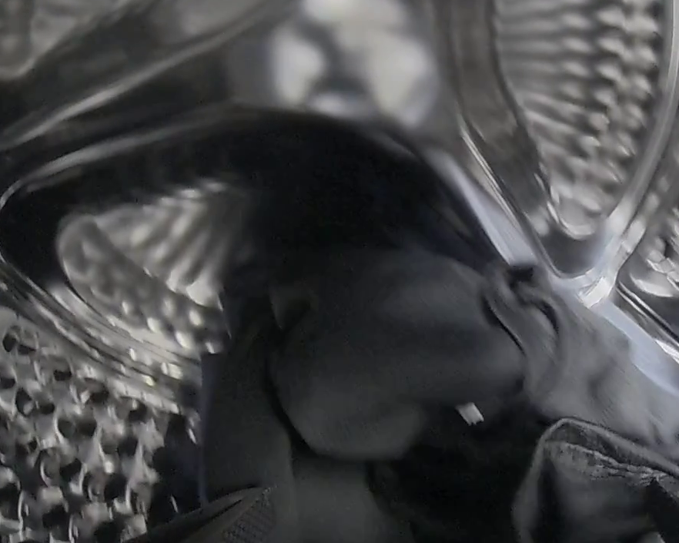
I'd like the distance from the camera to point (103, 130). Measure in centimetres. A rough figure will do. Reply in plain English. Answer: Point (103, 130) has a depth from the camera of 21 centimetres.
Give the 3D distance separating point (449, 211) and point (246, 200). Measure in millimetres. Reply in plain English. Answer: Taking depth into account, point (449, 211) and point (246, 200) are 121 millimetres apart.
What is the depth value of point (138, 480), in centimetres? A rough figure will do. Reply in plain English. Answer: The camera sees point (138, 480) at a depth of 22 centimetres.
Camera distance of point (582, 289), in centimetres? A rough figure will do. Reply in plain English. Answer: The range from the camera to point (582, 289) is 28 centimetres.
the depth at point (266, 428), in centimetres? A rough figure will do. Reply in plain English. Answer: The depth of point (266, 428) is 13 centimetres.
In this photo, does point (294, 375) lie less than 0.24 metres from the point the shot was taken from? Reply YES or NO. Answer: YES
